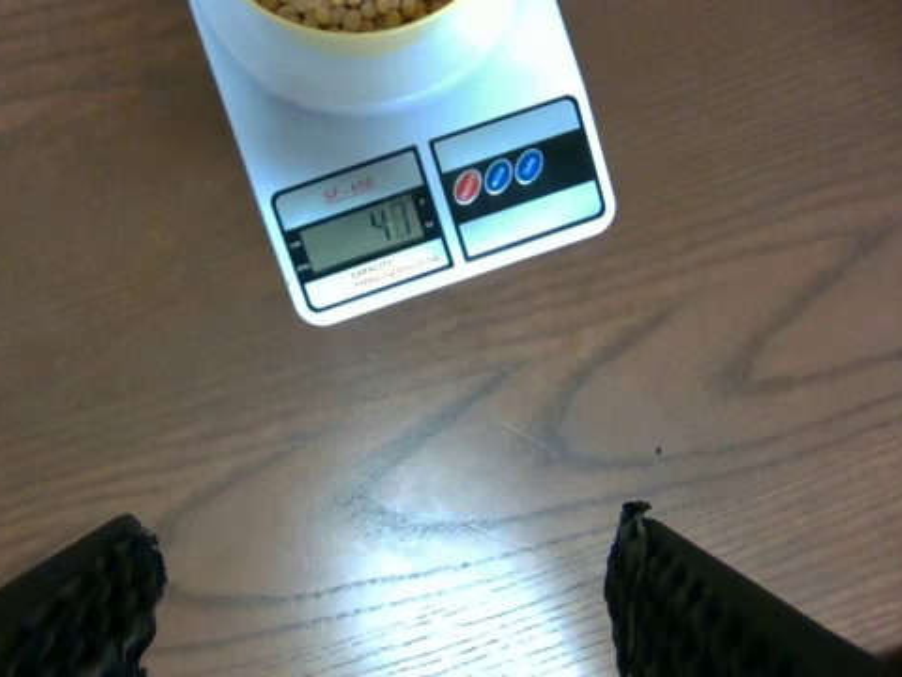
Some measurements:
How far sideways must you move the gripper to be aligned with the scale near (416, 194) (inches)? right 0.5
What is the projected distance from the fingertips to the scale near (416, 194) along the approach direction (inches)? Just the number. 7.8
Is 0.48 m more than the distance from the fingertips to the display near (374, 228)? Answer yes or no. Yes
